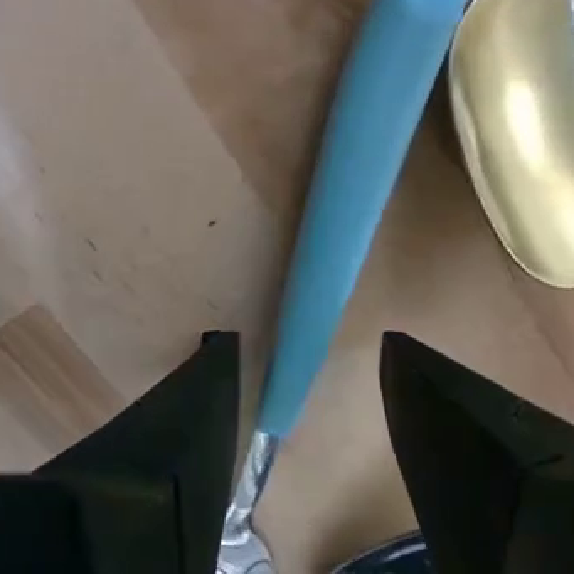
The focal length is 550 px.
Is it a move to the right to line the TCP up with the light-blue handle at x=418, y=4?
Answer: yes
